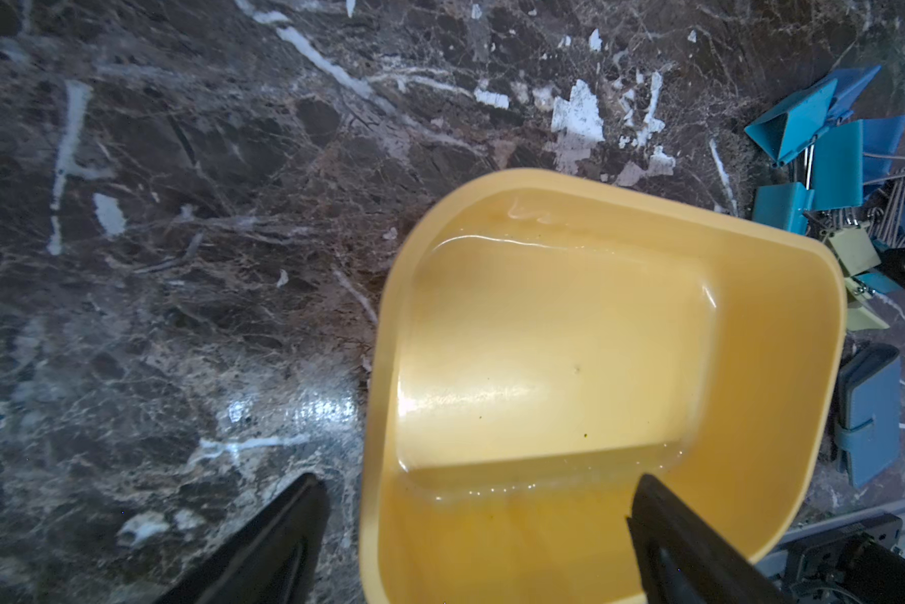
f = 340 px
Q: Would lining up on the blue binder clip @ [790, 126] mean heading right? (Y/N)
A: Y
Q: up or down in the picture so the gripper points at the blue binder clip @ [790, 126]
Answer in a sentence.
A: The answer is up.
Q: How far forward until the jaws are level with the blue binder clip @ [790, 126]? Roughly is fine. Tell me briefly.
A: About 17 cm along the axis.
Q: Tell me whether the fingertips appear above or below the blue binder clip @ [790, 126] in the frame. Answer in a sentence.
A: In the frame, the fingertips are below the blue binder clip @ [790, 126].
